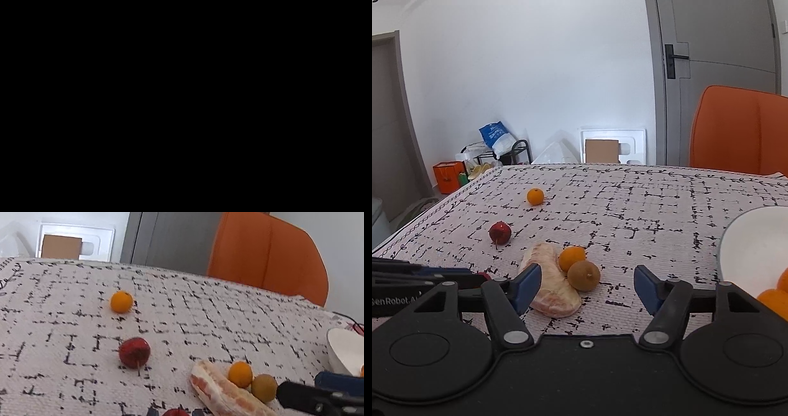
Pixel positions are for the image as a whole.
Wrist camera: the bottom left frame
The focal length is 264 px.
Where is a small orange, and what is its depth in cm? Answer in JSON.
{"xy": [121, 301], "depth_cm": 28.0}
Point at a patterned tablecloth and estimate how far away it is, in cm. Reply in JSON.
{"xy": [38, 343], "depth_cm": 20.9}
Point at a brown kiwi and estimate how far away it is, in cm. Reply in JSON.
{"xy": [264, 388], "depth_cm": 21.9}
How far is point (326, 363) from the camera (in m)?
0.324
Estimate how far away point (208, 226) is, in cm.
152.9
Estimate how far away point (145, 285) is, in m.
0.365
